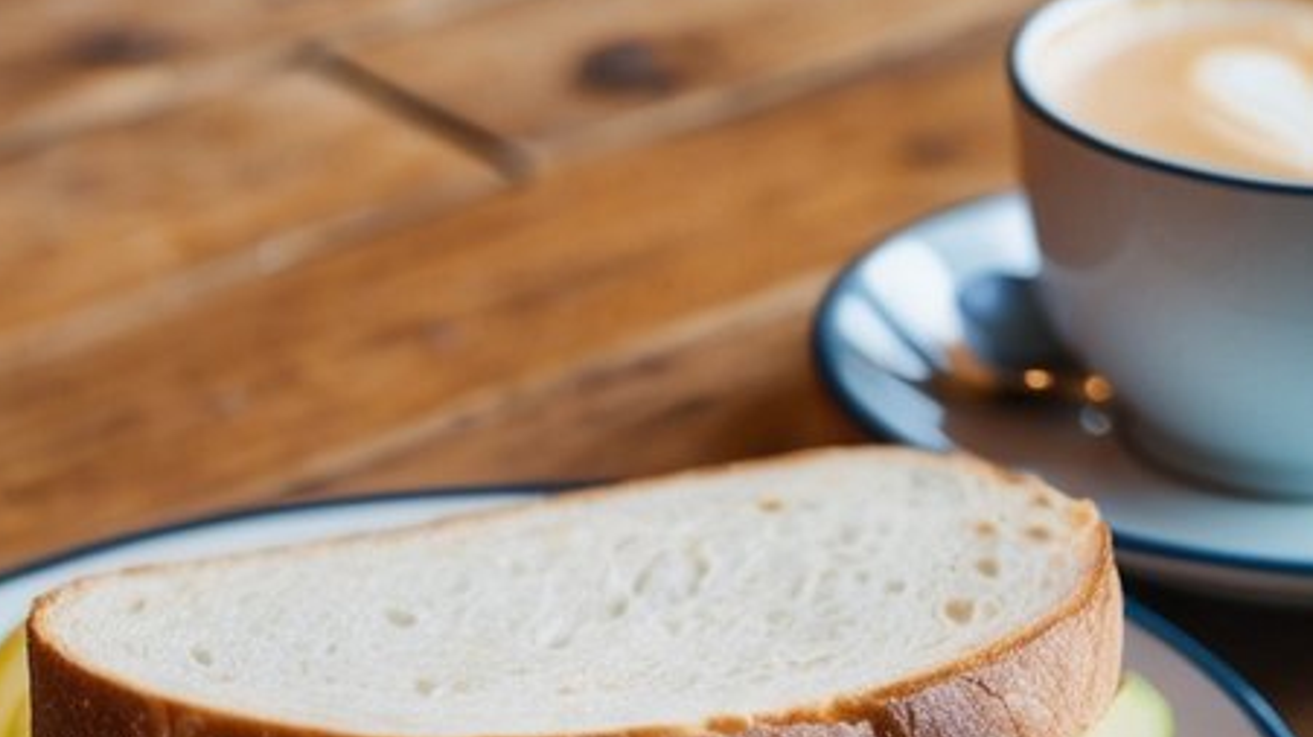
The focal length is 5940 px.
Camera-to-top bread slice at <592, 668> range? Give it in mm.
From the viewpoint of this photo, the top bread slice at <592, 668> is 861 mm away.
